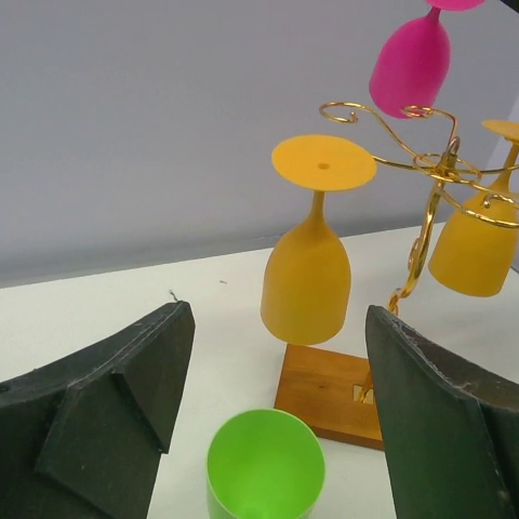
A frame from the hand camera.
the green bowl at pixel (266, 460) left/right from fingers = 1.6 cm left
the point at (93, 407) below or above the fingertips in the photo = below
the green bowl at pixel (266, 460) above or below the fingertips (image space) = below
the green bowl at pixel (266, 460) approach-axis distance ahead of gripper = 1.0 cm
